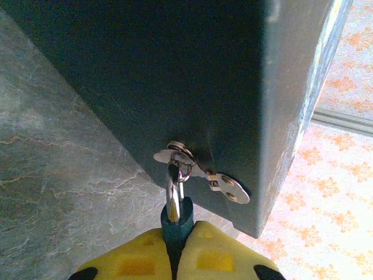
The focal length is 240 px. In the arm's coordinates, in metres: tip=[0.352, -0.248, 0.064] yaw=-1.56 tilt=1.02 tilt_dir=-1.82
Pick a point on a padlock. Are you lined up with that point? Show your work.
Padlock: pixel (177, 224)
Going straight down, the gripper lands at: (86, 187)
Gap right in the picture ~ -0.005 m (measured in the arm's xy plane; from this camera angle, the point appears right of the landing spot)
Gap up in the picture ~ 0.018 m (measured in the arm's xy plane; from this camera angle, the point appears below the landing spot)
Picture right, in the arm's axes = (cos(yaw), sin(yaw)) = (cos(-1.56), sin(-1.56)) = (0.011, -1.000)
Picture up, in the arm's axes = (-sin(yaw), cos(yaw)) = (1.000, 0.011)
Move = gap right * picture right + gap up * picture up = -0.005 * (0.011, -1.000) + 0.018 * (1.000, 0.011) = (0.018, 0.005) m
Target = tip + move = (0.352, -0.248) + (0.018, 0.005) = (0.370, -0.243) m
Distance to move = sqrt(0.018**2 + 0.005**2) = 0.019 m
Lined up (within 0.02 m)? 0.019 < 0.02, so yes
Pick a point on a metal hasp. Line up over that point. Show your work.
Metal hasp: pixel (228, 187)
Going straight down, the gripper lands at: (86, 187)
Gap right in the picture ~ 0.016 m
Gap up in the picture ~ 0.021 m
Picture right, in the arm's axes = (cos(yaw), sin(yaw)) = (cos(-1.56), sin(-1.56)) = (0.011, -1.000)
Picture up, in the arm's axes = (-sin(yaw), cos(yaw)) = (1.000, 0.011)
Move = gap right * picture right + gap up * picture up = 0.016 * (0.011, -1.000) + 0.021 * (1.000, 0.011) = (0.021, -0.016) m
Target = tip + move = (0.352, -0.248) + (0.021, -0.016) = (0.373, -0.264) m
Distance to move = sqrt(0.021**2 + (-0.016)**2) = 0.026 m
Lined up to begin with (within 0.02 m)? 0.026 >= 0.02, so no
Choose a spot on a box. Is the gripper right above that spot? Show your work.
Box: pixel (164, 74)
Going straight down, the gripper lands at: (86, 187)
Gap right in the picture ~ 0.001 m
Gap up in the picture ~ 0.064 m
Picture right, in the arm's axes = (cos(yaw), sin(yaw)) = (cos(-1.56), sin(-1.56)) = (0.011, -1.000)
Picture up, in the arm's axes = (-sin(yaw), cos(yaw)) = (1.000, 0.011)
Move = gap right * picture right + gap up * picture up = 0.001 * (0.011, -1.000) + 0.064 * (1.000, 0.011) = (0.064, 0.000) m
Target = tip + move = (0.352, -0.248) + (0.064, 0.000) = (0.416, -0.248) m
Distance to move = sqrt(0.064**2 + 0.000**2) = 0.064 m
Lined up (within 0.02 m)? 0.064 >= 0.02, so no
